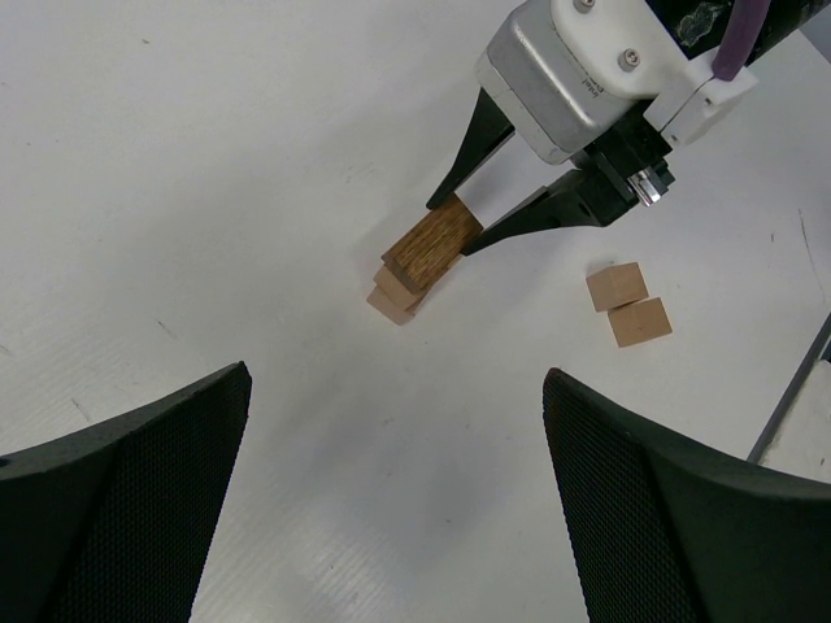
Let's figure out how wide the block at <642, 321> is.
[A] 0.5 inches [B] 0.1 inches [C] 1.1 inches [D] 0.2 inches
[C]
